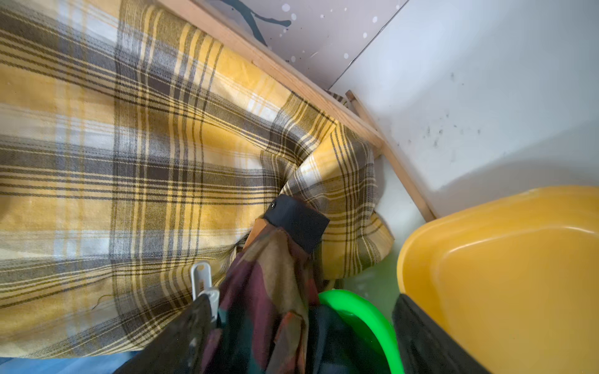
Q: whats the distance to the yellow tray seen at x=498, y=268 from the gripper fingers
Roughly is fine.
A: 22 centimetres
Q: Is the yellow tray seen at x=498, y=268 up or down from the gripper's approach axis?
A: down
